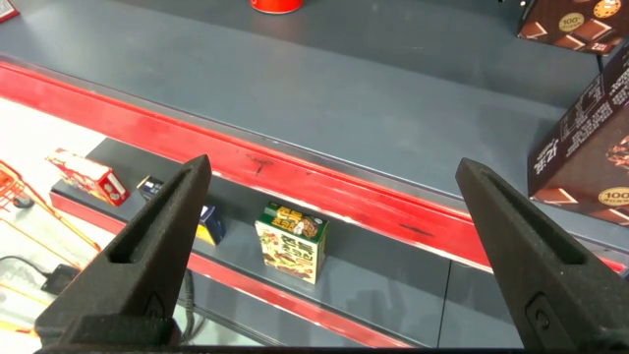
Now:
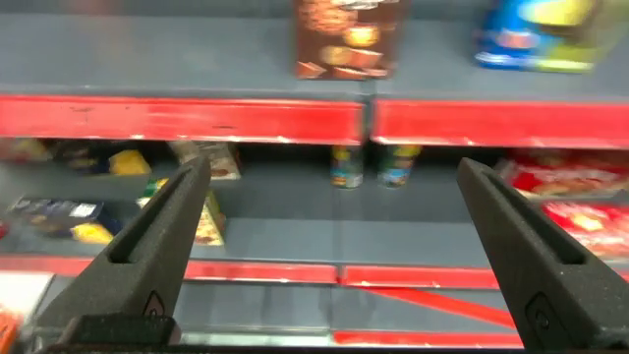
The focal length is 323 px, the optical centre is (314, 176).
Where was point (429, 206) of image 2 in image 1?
hidden
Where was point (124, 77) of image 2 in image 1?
[311, 135]
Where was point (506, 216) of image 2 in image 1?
on the gripper
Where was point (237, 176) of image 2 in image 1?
hidden
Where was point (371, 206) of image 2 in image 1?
[487, 295]
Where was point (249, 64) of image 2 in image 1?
[453, 154]
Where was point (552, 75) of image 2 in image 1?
out of view
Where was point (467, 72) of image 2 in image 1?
out of view
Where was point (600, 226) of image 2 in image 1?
out of view
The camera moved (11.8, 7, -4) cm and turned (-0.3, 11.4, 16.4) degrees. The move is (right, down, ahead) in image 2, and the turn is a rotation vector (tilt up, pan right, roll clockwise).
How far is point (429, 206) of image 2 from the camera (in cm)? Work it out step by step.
Match in image 1: hidden, so can't triangulate
Depth by eye ~ 66.1 cm
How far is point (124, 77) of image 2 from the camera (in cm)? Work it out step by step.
Match in image 1: (311, 135)
Lens distortion: small
Without the rotation = (311, 135) rotated by (0.3, -11.4, -16.4) degrees = (234, 144)
Parallax in x = 234 - 124 = 110 px
Pixels from centre = 234 - 314 = -80 px
Depth = (focal length * move right - pixels from centre * move ahead) / parallax = (323 * 11.8 - (-80) * (-4)) / 110 = (3811.4 - 320) / 110 = 3491.4 / 110 = 31.7 cm
